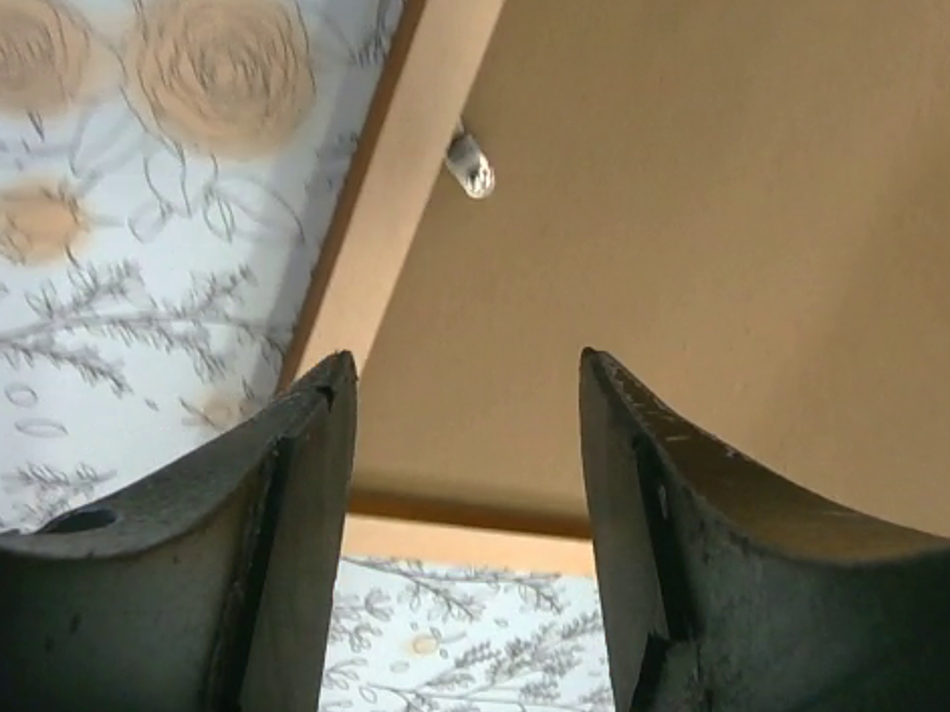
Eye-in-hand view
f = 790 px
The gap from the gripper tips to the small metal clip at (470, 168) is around 0.059 metres.
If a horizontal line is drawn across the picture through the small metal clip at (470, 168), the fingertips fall below it.
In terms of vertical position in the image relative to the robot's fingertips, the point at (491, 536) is further down.
